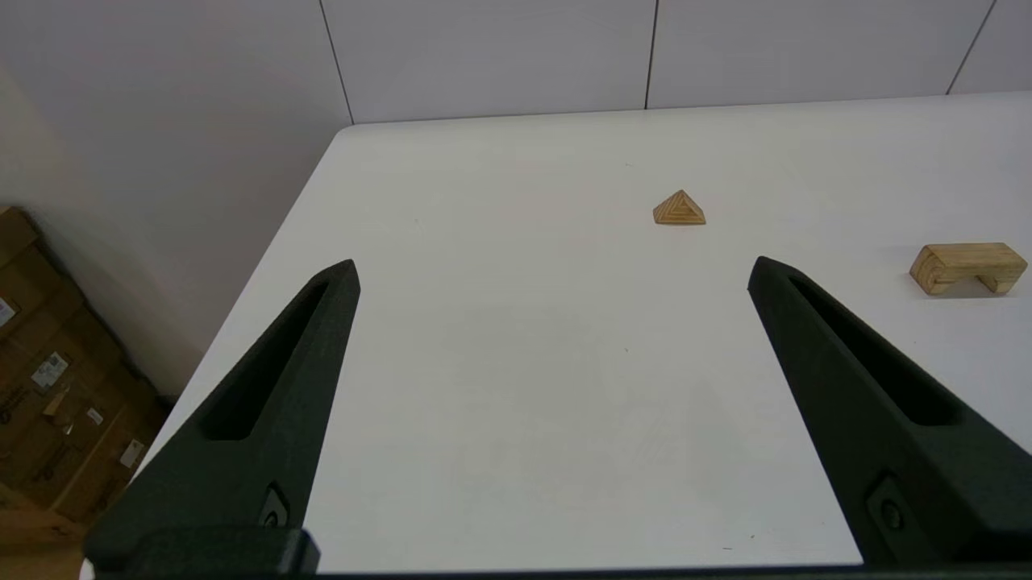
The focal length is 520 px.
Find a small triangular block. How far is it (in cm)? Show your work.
Pixel: (679, 210)
Edge pixels: (655, 207), (699, 207)
Apparent size = 699 - 655 = 44 px
Actual size ~ 4.1 cm
Depth = focal length * actual size / apparent size = 520 * 4.1 / 44 = 48.5 cm
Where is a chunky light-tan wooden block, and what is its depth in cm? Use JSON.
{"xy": [947, 263], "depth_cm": 39.3}
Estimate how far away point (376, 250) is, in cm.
48.4
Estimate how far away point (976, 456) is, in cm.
7.1
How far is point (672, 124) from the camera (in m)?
0.660
